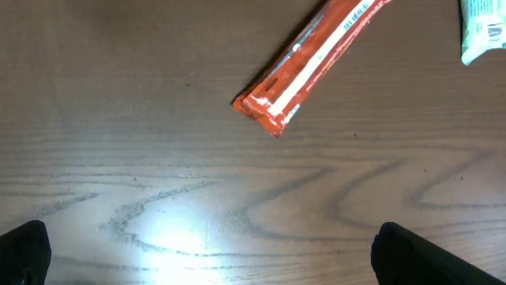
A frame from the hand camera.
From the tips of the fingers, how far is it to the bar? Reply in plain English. Something like 24.1 centimetres.
